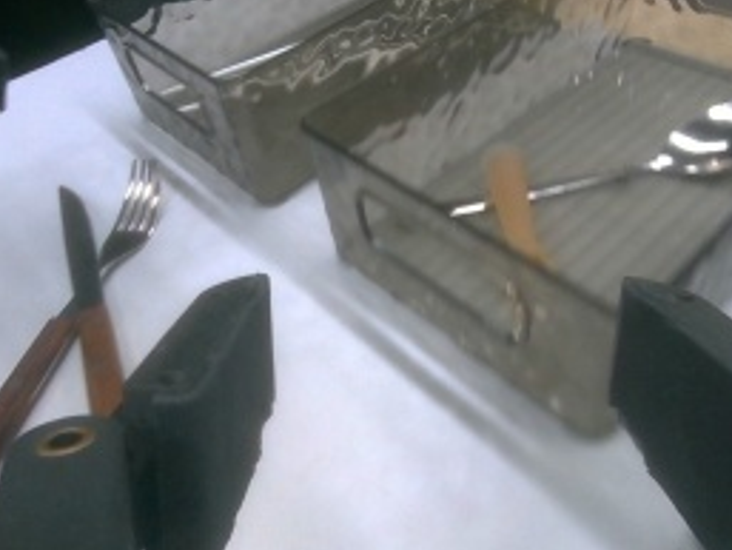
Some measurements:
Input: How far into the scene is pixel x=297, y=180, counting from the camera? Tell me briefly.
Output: Estimated at 33.3 cm.
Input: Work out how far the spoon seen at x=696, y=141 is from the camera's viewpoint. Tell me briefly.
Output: It's 29.2 cm away.
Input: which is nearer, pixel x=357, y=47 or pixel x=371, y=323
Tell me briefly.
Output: I'd say pixel x=371, y=323.
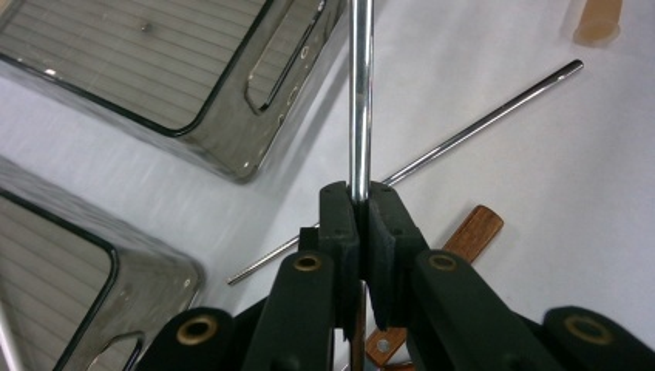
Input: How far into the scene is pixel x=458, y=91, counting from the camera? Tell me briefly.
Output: Estimated at 20.4 cm.
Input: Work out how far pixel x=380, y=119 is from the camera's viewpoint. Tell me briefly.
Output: It's 20.5 cm away.
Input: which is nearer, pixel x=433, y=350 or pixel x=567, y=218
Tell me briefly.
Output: I'd say pixel x=433, y=350.
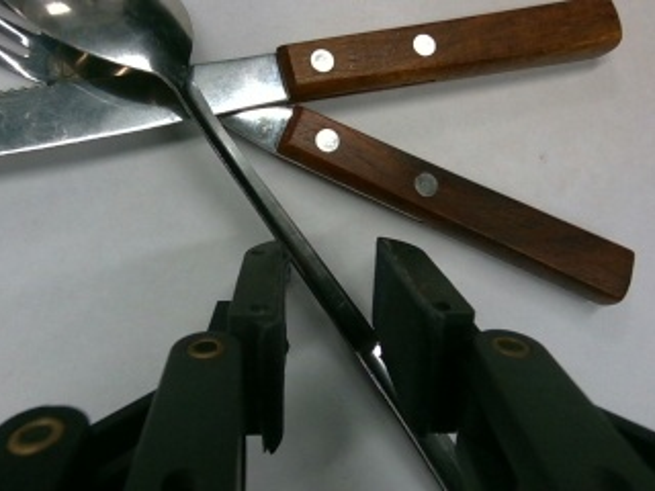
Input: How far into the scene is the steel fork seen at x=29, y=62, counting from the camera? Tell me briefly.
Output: Estimated at 10.1 cm.
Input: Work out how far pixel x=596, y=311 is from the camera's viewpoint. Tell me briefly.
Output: It's 12.8 cm away.
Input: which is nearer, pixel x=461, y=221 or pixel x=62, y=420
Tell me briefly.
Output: I'd say pixel x=62, y=420.
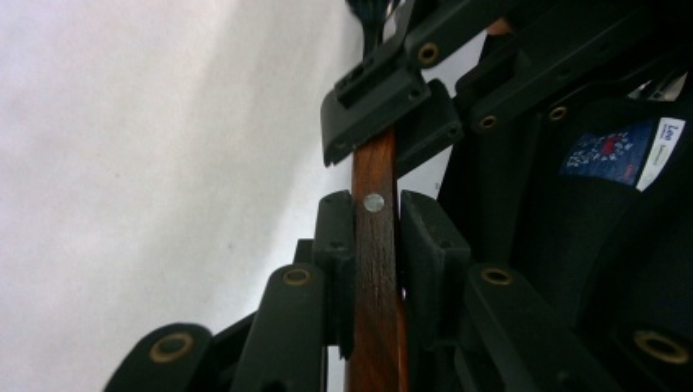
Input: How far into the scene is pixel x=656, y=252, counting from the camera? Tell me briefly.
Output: Estimated at 19.8 cm.
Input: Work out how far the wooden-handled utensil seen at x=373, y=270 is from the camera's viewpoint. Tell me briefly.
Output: It's 8.4 cm away.
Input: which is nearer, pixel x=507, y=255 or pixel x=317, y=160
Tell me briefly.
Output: I'd say pixel x=317, y=160.
